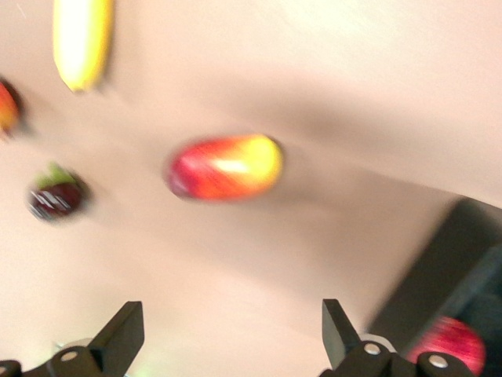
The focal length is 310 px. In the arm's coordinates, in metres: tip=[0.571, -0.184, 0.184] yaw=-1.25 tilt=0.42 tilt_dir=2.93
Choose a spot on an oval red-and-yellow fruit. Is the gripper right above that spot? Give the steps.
Oval red-and-yellow fruit: pixel (225, 166)
Where the gripper would land: (281, 173)
Error right in the image ≈ -0.047 m
Error up in the image ≈ 0.024 m
Image right, in the arm's axes = (cos(yaw), sin(yaw)) = (cos(-1.25), sin(-1.25)) = (0.315, -0.949)
Image up, in the arm's axes = (-sin(yaw), cos(yaw)) = (0.949, 0.315)
Move = error right × image right + error up × image up = -0.047 × (0.315, -0.949) + 0.024 × (0.949, 0.315) = (0.008, 0.052) m
New position = tip + move = (0.571, -0.184) + (0.008, 0.052) = (0.579, -0.132) m
Length of the move = √(0.008² + 0.052²) = 0.053 m
Lined up (within 0.02 m)? 0.053 ≥ 0.02, so no
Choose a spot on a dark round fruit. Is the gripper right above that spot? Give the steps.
Dark round fruit: pixel (55, 197)
Where the gripper would land: (281, 173)
Error right in the image ≈ -0.266 m
Error up in the image ≈ -0.031 m
Image right, in the arm's axes = (cos(yaw), sin(yaw)) = (cos(-1.25), sin(-1.25)) = (0.315, -0.949)
Image up, in the arm's axes = (-sin(yaw), cos(yaw)) = (0.949, 0.315)
Move = error right × image right + error up × image up = -0.266 × (0.315, -0.949) + (-0.031) × (0.949, 0.315) = (-0.113, 0.243) m
New position = tip + move = (0.571, -0.184) + (-0.113, 0.243) = (0.458, 0.059) m
Length of the move = √((-0.113)² + 0.243²) = 0.268 m
Lined up (within 0.02 m)? 0.268 ≥ 0.02, so no
